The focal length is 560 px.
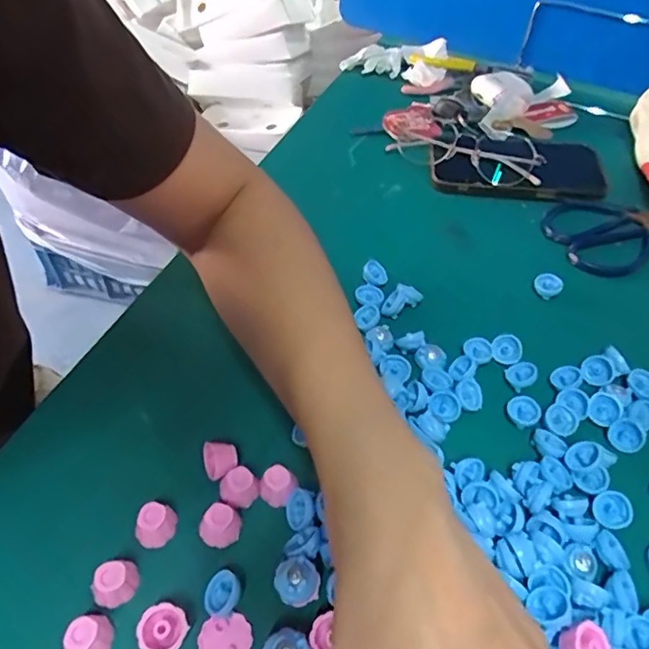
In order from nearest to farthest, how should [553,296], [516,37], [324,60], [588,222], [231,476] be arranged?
[231,476] < [553,296] < [588,222] < [516,37] < [324,60]

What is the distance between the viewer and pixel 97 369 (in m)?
0.340

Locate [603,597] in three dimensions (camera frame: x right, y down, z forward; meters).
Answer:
(0.129, 0.126, 0.261)

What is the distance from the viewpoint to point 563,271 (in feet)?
1.352

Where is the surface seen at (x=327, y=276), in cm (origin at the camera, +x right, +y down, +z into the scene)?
(0.2, -2.5, 29.2)

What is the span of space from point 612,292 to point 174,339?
30.9 cm

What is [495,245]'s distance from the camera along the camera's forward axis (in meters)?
0.437

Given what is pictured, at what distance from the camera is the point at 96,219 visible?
1006 millimetres

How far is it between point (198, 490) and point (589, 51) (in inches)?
23.26

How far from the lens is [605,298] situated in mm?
401

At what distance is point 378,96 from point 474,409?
1.174 ft

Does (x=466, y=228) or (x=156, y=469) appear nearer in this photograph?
(x=156, y=469)

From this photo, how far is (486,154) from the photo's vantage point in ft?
1.576

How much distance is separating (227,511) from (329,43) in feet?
2.829

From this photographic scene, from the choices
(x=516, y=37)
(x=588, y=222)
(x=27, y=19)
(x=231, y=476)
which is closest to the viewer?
(x=27, y=19)

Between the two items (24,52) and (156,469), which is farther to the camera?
(156,469)

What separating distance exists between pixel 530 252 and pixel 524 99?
0.204 m

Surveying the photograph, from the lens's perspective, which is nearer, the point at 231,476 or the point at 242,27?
the point at 231,476

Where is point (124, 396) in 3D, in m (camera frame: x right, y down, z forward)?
(-0.119, 0.043, 0.334)

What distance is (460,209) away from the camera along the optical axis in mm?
464

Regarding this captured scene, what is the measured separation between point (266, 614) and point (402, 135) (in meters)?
0.399

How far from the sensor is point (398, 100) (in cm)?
55.9

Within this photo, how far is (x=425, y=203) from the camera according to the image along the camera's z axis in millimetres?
468
